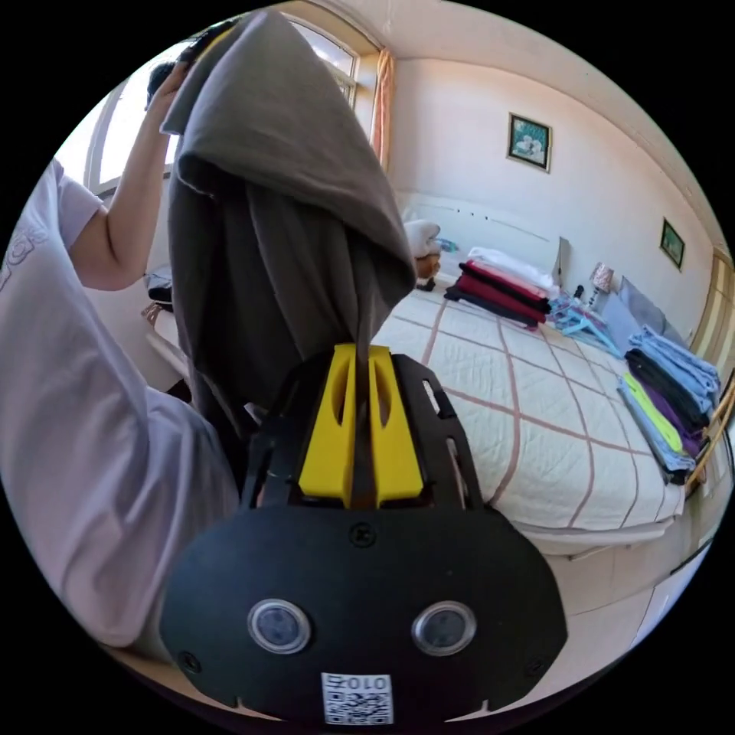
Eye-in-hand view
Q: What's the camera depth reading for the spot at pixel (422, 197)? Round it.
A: 1.90 meters
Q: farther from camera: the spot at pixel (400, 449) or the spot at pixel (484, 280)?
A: the spot at pixel (484, 280)
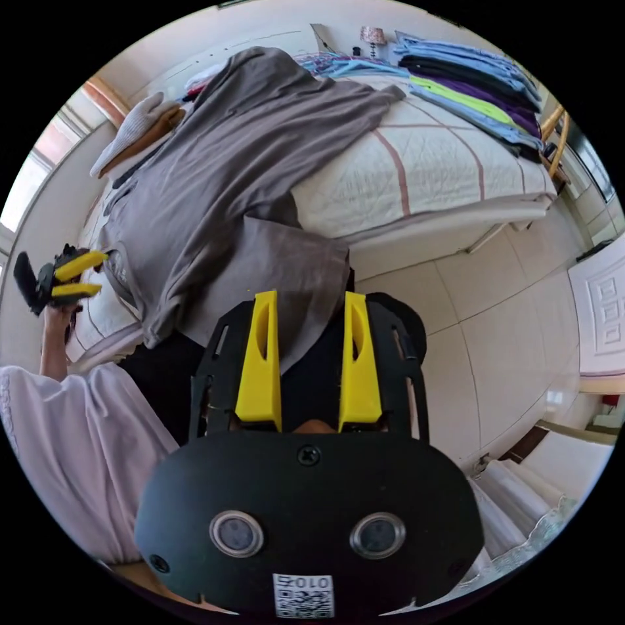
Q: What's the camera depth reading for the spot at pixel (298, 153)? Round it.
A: 0.22 meters
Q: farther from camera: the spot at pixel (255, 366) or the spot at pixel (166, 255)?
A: the spot at pixel (166, 255)
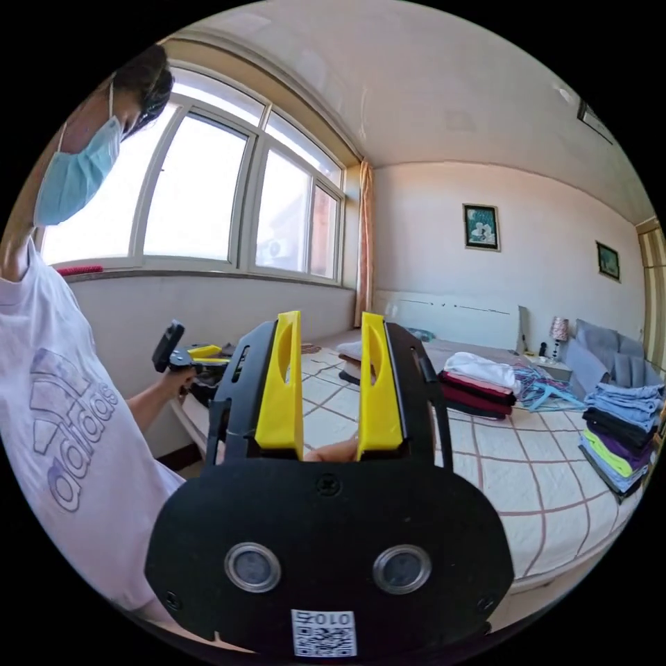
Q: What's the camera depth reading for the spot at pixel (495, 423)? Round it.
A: 0.57 meters
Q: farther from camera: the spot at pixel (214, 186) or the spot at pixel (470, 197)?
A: the spot at pixel (470, 197)
